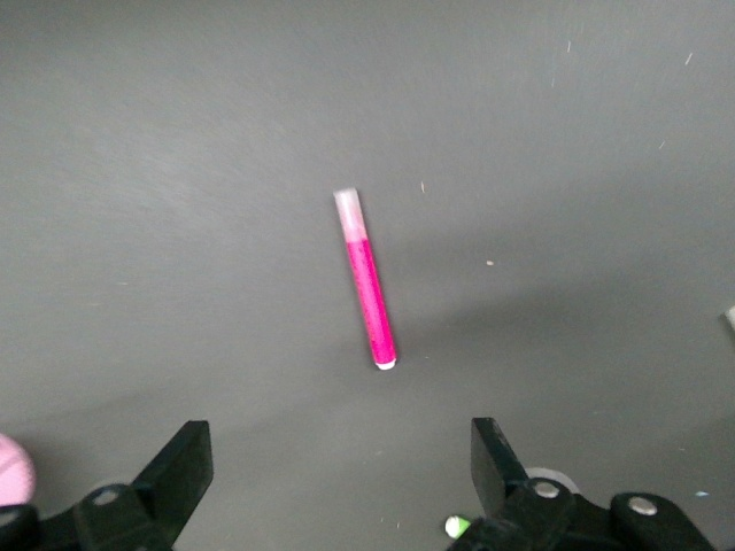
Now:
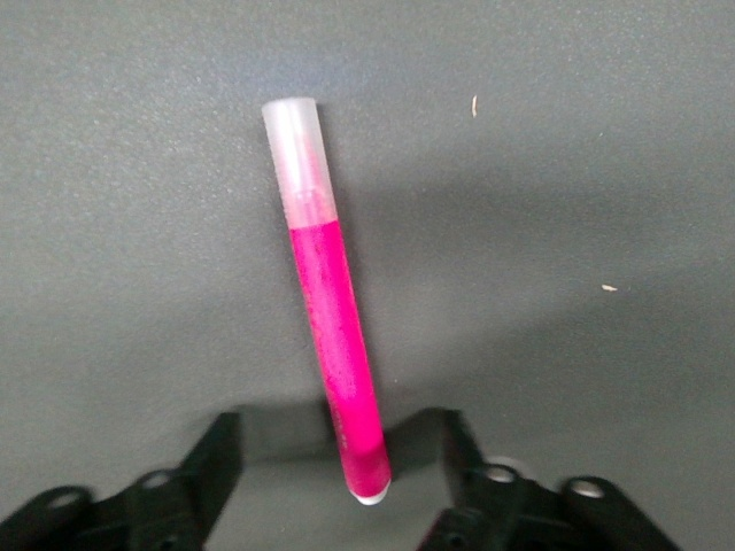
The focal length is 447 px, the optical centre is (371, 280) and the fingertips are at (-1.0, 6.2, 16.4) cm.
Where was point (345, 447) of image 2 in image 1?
[373, 343]
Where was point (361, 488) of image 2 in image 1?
[382, 357]
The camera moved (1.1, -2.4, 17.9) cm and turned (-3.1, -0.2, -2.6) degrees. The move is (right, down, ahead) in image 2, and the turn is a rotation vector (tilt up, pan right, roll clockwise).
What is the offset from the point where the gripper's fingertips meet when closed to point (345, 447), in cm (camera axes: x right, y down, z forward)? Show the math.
In image 1: (373, 343)
Lens distortion: small
With the camera's turn undone = (373, 343) rotated by (3.1, 0.2, 2.6) degrees = (372, 319)
Parallax in y = 319 − 447 = -128 px
Pixels from centre = 319 − 280 = 39 px
Depth = (focal length × move down − pixels from centre × move ahead) / parallax = (447 × (-2.4) − 39 × 17.9) / (-128) = (-1072.8 − 698.1) / (-128) = -1770.9 / (-128) = 13.8 cm
Right of the camera = (x − centre x) × depth / focal length = (345 − 371) × 13.8 / 447 = -0.8 cm
Down from the camera = (y − centre y) × depth / focal length = (447 − 280) × 13.8 / 447 = 5.2 cm
From the fingertips = (right, down, depth) − fingertips = (-0.8, 5.2, 13.8) − (-1.0, 6.2, 16.4) = (0.2, -1.0, -2.6) cm
Would the fingertips close on that exact spot? maybe
